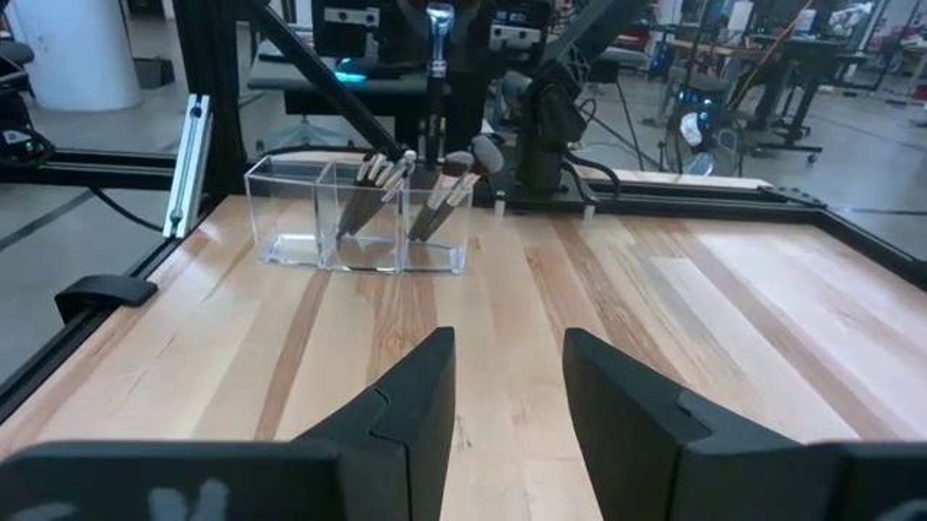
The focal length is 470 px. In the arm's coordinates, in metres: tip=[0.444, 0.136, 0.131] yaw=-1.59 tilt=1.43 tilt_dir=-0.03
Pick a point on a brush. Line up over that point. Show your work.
Brush: at (439, 58)
Where the gripper would land: below the image
Error right in the image ≈ -0.033 m
Error up in the image ≈ 0.273 m
Image right, in the arm's axes = (cos(yaw), sin(yaw)) = (cos(-1.59), sin(-1.59)) = (-0.019, -1.000)
Image up, in the arm's axes = (-sin(yaw), cos(yaw)) = (1.000, -0.019)
Move = error right × image right + error up × image up = -0.033 × (-0.019, -1.000) + 0.273 × (1.000, -0.019) = (0.274, 0.028) m
New position = tip + move = (0.444, 0.136) + (0.274, 0.028) = (0.718, 0.164) m
Distance to move = √(0.274² + 0.028²) = 0.275 m
Lined up before moving (within 0.02 m)? 0.275 ≥ 0.02, so no
